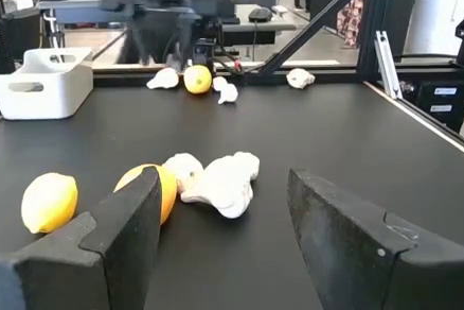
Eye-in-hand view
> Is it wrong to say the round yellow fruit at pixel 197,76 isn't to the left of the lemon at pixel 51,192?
no
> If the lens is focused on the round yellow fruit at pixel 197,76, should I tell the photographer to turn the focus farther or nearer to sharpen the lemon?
nearer
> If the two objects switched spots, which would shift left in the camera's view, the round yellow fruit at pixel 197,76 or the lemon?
the round yellow fruit
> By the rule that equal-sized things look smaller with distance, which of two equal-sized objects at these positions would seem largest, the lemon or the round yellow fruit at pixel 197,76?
the lemon
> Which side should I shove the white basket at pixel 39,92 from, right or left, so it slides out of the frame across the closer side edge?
right
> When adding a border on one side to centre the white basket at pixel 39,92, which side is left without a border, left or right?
right
